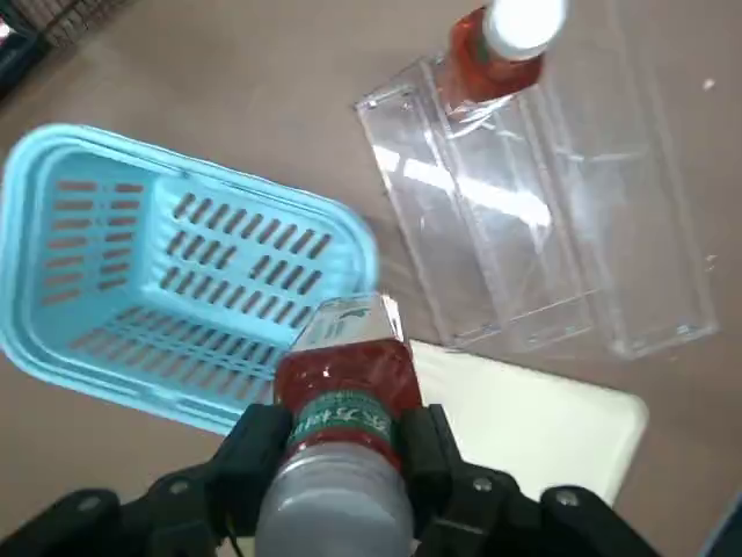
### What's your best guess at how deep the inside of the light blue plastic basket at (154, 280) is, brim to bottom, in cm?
approx. 18 cm

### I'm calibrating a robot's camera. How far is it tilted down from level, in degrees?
approx. 78 degrees

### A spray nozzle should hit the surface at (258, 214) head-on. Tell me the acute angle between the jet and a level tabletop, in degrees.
approx. 88 degrees

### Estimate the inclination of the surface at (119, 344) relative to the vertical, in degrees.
approx. 5 degrees

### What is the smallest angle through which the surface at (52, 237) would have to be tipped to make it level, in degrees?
approx. 85 degrees

